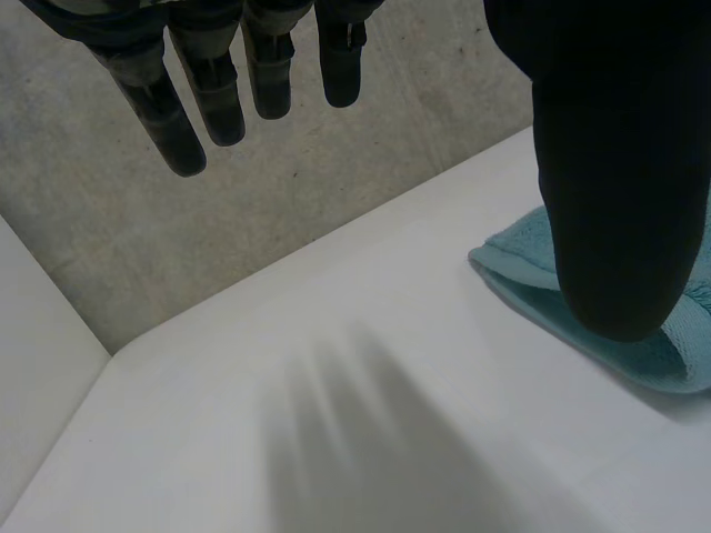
Query: Point x=278, y=361 — depth? (in cm) A rough figure will do. Just the number.
Result: 37
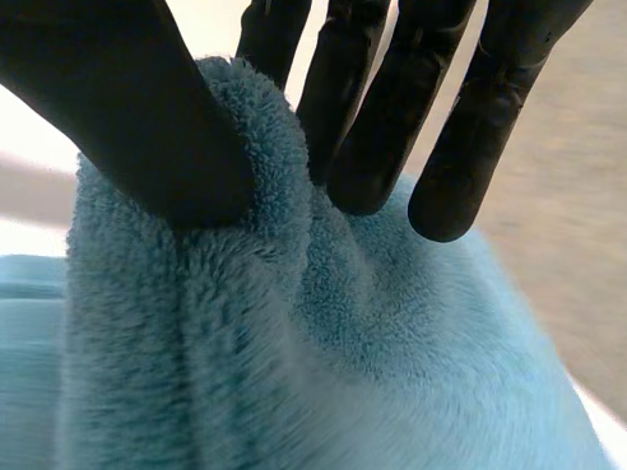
Query: Point x=515, y=168 — depth? (in cm) A rough figure will do. Just the number.
Result: 66
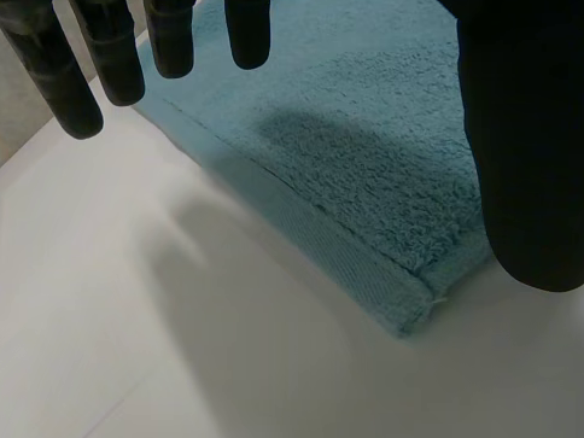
Query: Point x=65, y=374 — depth? (in cm) A rough figure will do. Just the number.
Result: 25
